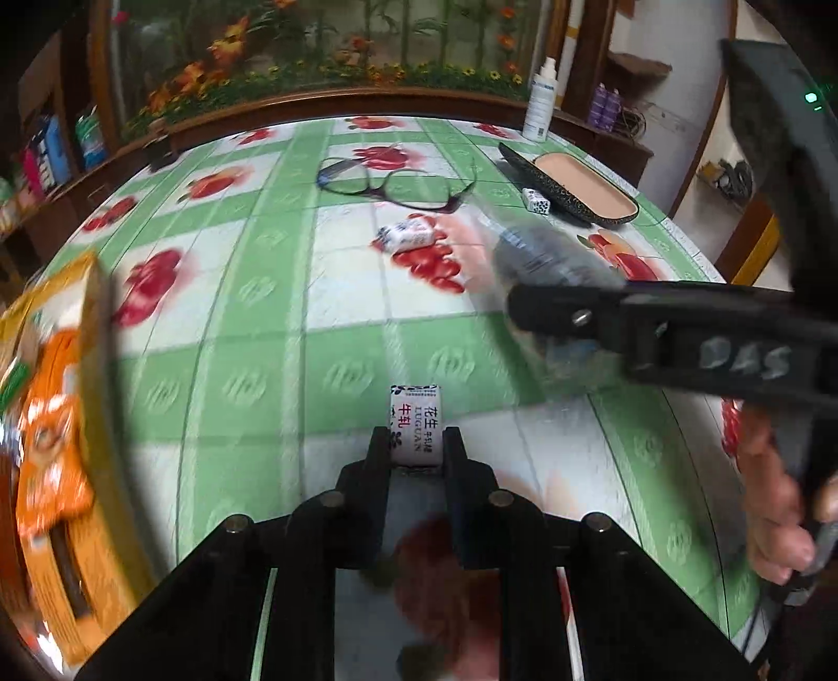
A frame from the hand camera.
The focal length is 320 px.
<question>What length does the white candy at (415, 427) have?</question>
<answer>Roughly 1.3in.</answer>
<question>How much jaw opening does the white candy at (415, 427) require?</question>
<answer>Roughly 0.8in.</answer>
<question>Where along the depth axis is the white candy at (415, 427), counting from the camera?</question>
<answer>Roughly 4.6in.</answer>
